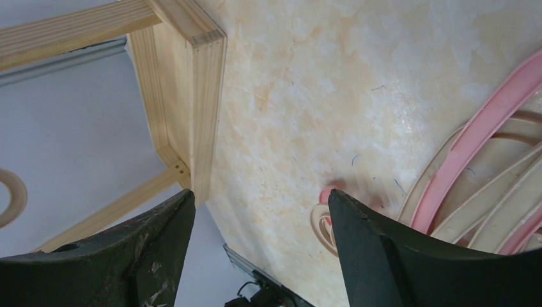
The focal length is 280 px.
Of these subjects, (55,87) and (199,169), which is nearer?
(199,169)

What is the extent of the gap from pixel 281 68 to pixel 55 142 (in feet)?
2.367

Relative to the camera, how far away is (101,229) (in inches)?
27.61

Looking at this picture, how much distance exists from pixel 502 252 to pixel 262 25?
0.960ft

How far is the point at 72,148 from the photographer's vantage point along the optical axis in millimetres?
747

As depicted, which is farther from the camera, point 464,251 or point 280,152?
point 280,152

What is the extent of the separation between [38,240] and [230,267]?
0.587m

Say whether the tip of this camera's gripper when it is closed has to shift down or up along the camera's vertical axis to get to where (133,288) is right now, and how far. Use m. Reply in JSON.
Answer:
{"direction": "down", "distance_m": 0.018}

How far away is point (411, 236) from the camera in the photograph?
84mm

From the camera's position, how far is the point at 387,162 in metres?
0.260

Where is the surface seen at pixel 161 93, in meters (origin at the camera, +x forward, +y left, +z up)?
(0.674, 0.269, 0.151)

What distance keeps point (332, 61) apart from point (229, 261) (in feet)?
3.045

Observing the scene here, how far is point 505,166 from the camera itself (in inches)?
7.23

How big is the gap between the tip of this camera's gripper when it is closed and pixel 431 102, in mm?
146

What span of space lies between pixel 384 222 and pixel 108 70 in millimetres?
911

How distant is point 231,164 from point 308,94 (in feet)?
0.998

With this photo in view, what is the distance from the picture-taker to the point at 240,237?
2.547 ft

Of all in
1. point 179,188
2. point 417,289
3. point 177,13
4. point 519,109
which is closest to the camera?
point 417,289

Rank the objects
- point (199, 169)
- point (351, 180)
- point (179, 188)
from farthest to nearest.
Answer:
point (179, 188) → point (199, 169) → point (351, 180)

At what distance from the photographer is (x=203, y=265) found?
966 millimetres

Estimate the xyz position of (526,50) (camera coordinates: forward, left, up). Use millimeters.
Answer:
(150, -141, 58)

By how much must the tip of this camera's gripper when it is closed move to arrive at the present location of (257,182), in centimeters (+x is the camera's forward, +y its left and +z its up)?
(36.3, 2.2, -3.0)

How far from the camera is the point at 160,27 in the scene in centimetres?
50.3

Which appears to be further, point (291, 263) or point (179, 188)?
point (179, 188)

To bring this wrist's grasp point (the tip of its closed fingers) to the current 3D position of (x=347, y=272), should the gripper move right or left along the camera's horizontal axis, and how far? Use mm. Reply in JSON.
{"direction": "right", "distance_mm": 37}

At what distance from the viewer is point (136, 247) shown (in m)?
0.081

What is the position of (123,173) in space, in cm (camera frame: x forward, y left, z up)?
(81.5, 43.9, -5.2)
